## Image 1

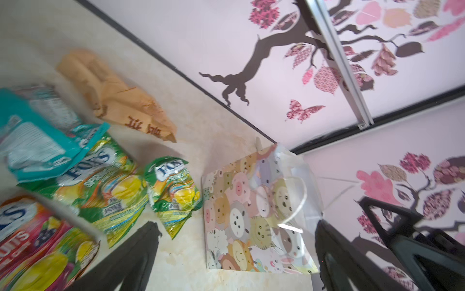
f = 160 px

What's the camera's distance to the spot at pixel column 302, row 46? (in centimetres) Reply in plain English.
About 53.3 cm from the camera.
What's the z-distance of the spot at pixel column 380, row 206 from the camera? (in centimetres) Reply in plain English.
Around 25.1 cm.
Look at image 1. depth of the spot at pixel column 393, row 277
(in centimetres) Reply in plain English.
The camera is 59.0 cm from the spot at pixel column 393, row 277.
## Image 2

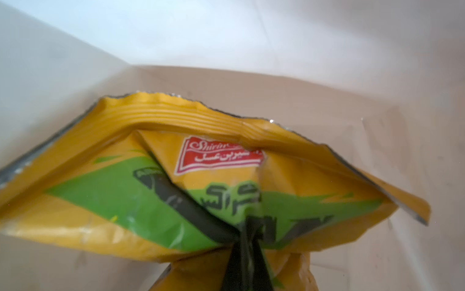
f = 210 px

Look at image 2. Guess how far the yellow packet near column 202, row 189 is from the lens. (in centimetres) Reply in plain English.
Close to 7.2 cm.
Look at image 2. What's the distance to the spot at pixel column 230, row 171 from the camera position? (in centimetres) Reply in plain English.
Close to 7.4 cm.
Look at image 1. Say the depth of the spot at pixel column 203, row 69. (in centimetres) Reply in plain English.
I'd say 59.2 cm.
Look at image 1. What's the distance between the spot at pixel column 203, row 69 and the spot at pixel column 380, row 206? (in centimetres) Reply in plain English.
Around 58.7 cm, point to point.
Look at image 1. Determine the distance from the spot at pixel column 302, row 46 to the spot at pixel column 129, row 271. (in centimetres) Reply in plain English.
Approximately 63.1 cm.
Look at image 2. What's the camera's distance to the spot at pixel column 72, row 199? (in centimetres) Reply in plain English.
Depth: 7.2 cm.
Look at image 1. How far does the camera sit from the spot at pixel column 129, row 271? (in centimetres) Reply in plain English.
Close to 7.2 cm.
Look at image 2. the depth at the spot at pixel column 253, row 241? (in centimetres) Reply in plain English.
About 7.6 cm.
